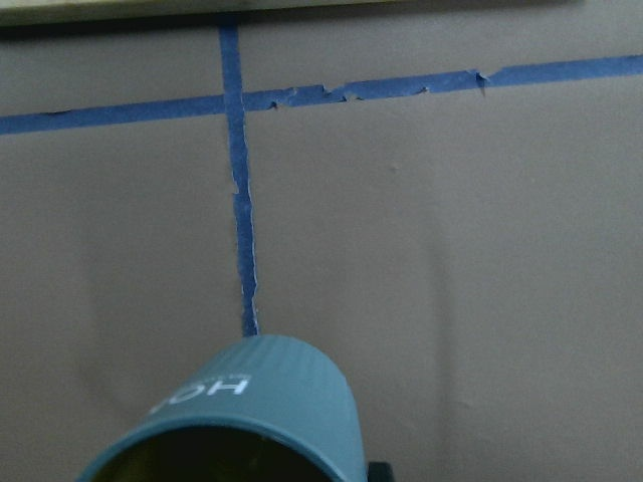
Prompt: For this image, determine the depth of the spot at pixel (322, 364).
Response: about 14.7 cm

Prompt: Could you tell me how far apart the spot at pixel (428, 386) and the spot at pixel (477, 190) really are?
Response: about 10.3 cm

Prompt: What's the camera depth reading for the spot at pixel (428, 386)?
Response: about 23.7 cm

